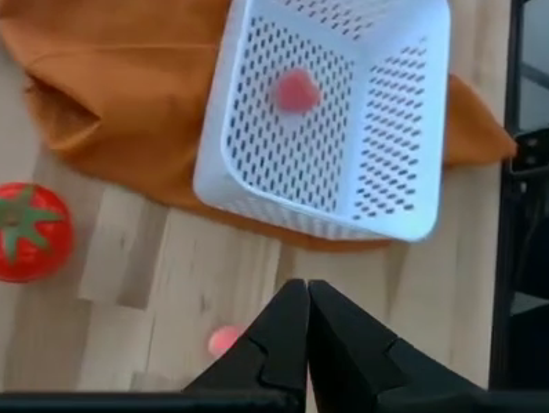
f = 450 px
Which half, bottom or top, does the tomato at column 20, row 229 occupy after the frame is given a three-quarter turn anticlockwise?
Answer: top
Would swinging the camera right bring the tomato at column 20, row 229 closer to the middle of the image?
Answer: no
